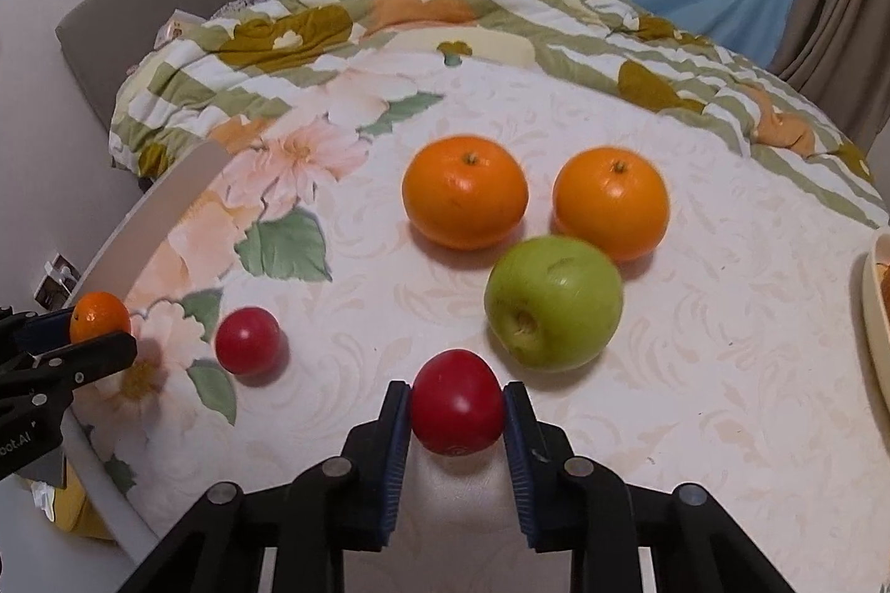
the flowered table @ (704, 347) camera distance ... 15.9cm.
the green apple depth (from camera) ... 12.6cm.
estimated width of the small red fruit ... 2.7cm.
